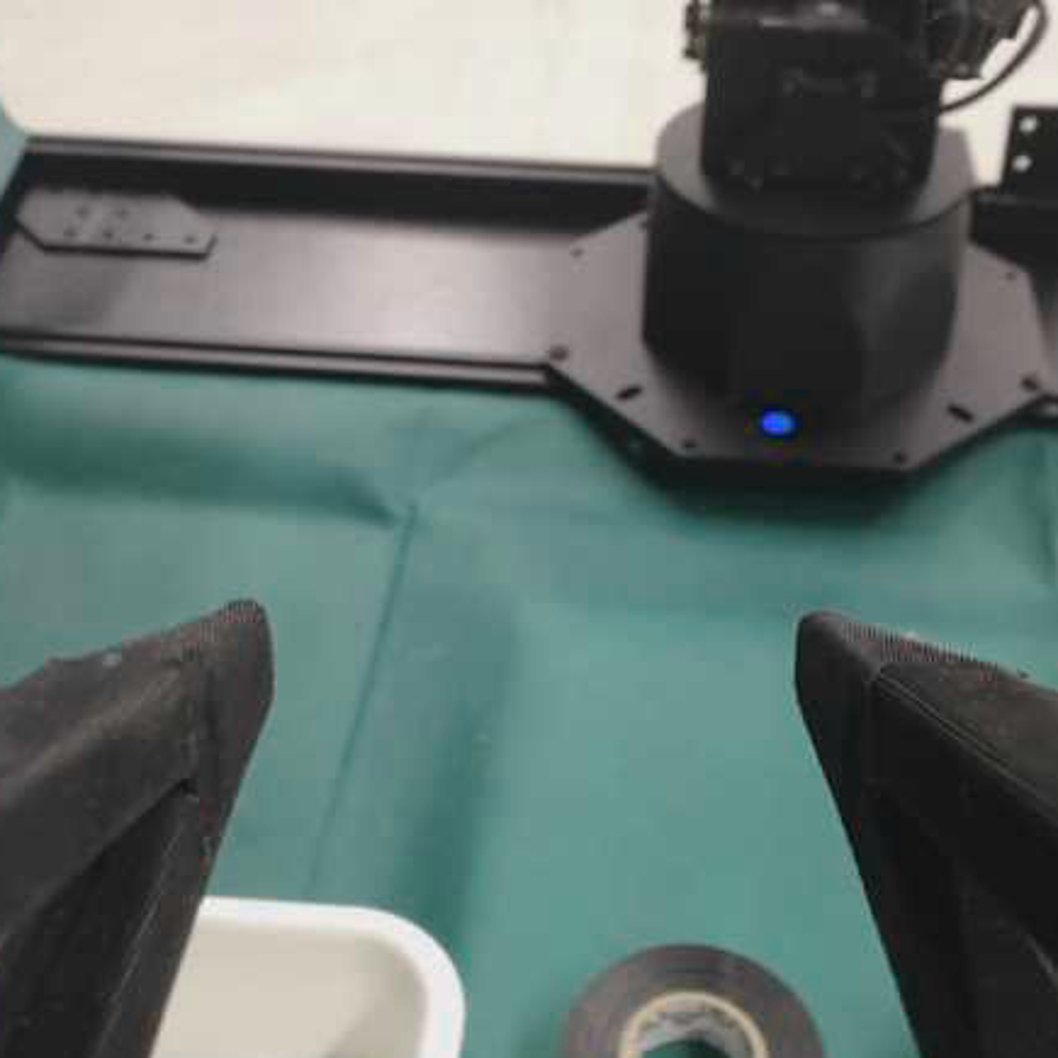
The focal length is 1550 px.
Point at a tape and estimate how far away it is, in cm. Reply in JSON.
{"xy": [682, 991], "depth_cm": 40.5}
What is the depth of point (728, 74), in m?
0.570
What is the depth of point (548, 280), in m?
0.721
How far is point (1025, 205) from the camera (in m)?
0.741
